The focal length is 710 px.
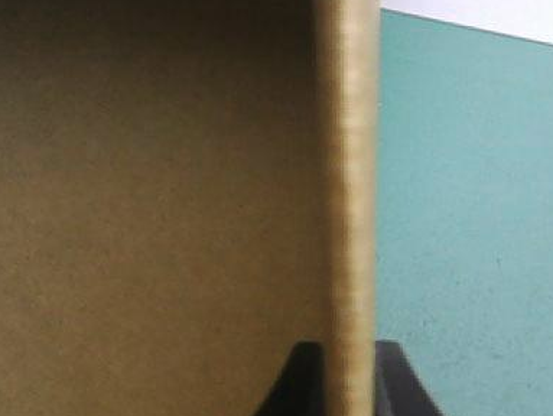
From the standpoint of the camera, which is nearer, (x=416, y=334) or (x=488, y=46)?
(x=416, y=334)

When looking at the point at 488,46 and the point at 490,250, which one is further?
the point at 488,46

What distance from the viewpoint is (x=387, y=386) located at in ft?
0.33

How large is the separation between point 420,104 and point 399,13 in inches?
4.11

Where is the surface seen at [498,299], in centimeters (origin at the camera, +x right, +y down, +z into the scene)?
(15.2, 6.3, 47.8)

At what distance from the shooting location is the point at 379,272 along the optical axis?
1.631 ft

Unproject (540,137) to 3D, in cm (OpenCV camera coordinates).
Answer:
(20.7, -5.5, 54.4)

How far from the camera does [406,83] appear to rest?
583mm

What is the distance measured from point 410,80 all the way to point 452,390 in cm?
26.1

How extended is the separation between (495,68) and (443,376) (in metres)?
0.27

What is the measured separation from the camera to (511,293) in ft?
1.57

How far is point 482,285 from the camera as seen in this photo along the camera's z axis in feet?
1.59

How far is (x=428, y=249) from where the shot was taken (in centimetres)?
50.3

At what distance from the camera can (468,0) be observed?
24.60 inches

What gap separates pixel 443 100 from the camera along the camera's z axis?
0.57 metres

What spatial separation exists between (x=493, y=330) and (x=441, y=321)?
0.114 feet

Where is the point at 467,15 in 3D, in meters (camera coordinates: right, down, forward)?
(0.170, -0.172, 0.626)

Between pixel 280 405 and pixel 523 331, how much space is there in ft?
1.34

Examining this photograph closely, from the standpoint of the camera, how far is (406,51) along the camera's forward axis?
60.1 centimetres

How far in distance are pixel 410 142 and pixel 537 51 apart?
0.481ft
